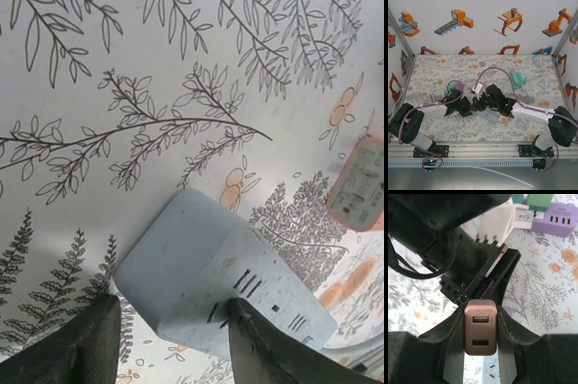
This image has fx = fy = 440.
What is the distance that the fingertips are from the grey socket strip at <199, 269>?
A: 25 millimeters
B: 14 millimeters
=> A
